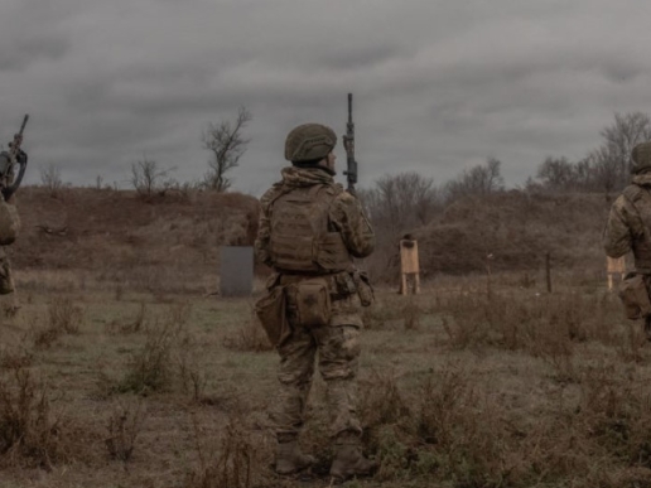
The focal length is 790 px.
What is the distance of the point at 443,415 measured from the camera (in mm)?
5123

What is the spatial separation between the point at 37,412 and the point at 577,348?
6.32 metres

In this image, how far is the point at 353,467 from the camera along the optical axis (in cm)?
475

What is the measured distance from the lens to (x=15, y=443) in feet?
16.6

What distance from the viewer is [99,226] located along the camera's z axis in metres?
36.8

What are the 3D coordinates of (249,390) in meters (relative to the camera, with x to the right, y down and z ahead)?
(-0.72, 1.38, 7.46)

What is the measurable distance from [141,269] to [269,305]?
27177 millimetres

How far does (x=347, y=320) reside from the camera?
16.0 ft

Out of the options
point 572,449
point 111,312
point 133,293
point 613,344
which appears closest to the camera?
point 572,449

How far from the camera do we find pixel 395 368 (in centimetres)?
847

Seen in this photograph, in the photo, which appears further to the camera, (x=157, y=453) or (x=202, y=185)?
(x=202, y=185)

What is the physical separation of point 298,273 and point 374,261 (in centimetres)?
2792

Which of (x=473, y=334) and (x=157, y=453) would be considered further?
(x=473, y=334)

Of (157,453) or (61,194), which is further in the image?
(61,194)

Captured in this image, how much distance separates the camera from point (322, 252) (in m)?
4.84

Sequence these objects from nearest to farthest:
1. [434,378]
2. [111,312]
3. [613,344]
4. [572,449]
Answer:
[572,449]
[434,378]
[613,344]
[111,312]

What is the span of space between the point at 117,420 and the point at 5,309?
9199 mm

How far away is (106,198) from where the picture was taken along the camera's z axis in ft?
129

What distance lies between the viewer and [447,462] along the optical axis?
4538 millimetres

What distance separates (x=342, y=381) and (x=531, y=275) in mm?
22712

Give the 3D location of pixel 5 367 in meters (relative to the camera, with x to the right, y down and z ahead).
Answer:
(-3.08, 1.19, 7.61)

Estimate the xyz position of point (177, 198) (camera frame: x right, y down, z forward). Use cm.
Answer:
(-736, -225, 3919)

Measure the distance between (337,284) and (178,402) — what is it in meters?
2.70
